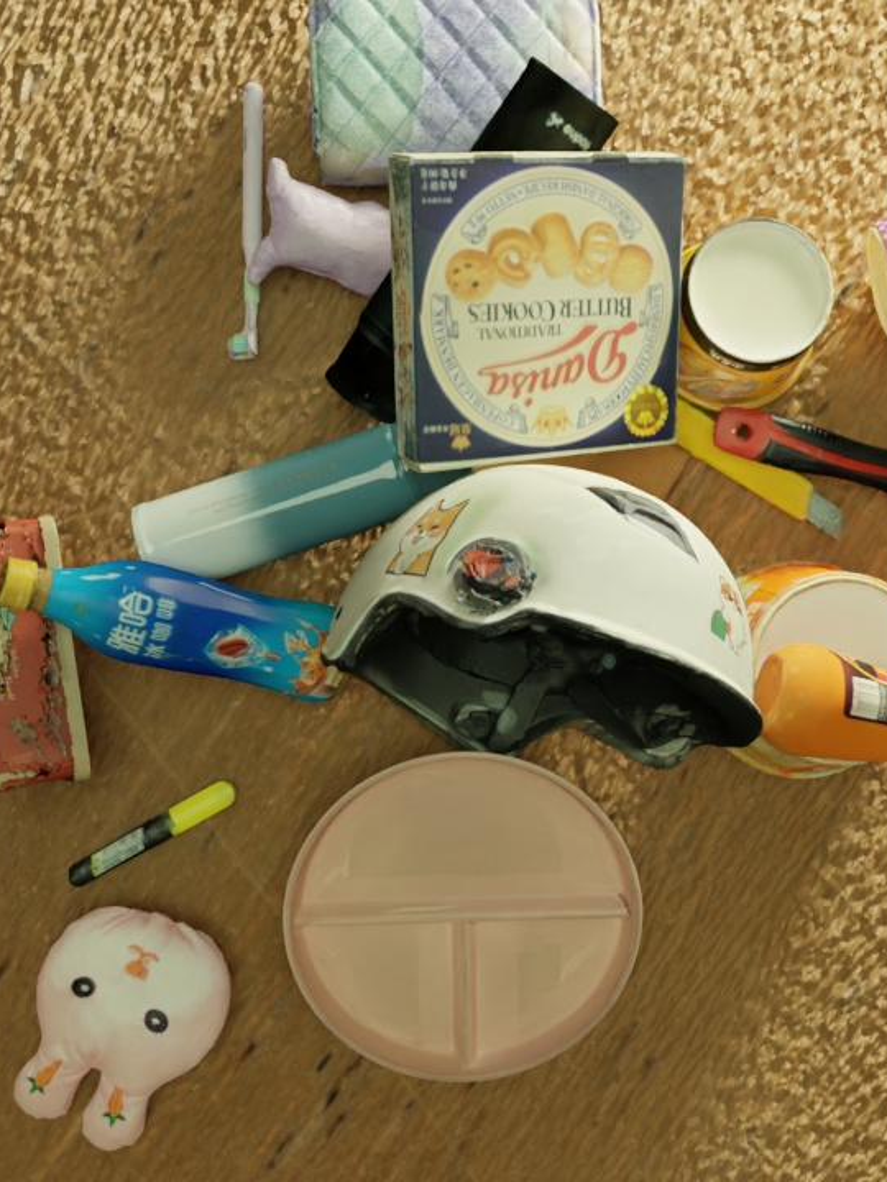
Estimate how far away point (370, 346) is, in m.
0.941
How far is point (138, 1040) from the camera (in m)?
0.944
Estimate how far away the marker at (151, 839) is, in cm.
99.5
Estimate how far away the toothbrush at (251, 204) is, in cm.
101.6
